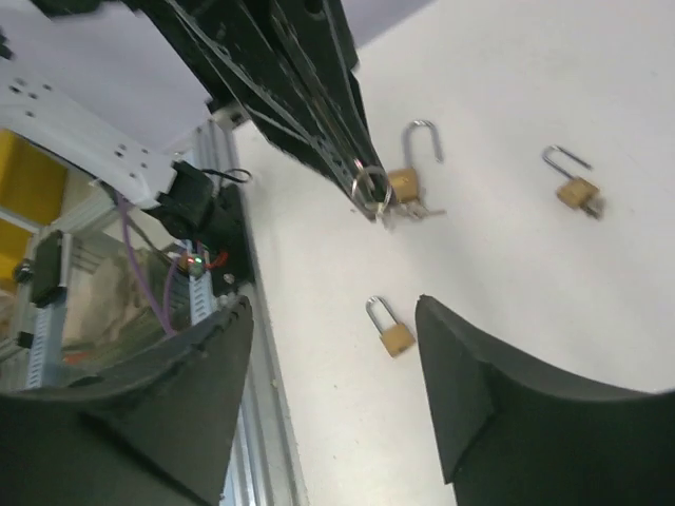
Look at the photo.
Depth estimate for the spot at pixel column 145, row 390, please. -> Roughly 0.067 m from the viewpoint.
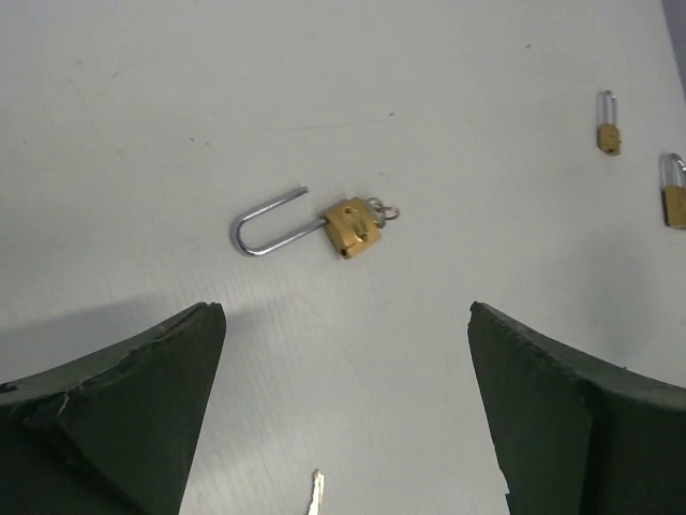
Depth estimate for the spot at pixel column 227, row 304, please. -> Roughly 0.210 m from the viewpoint.
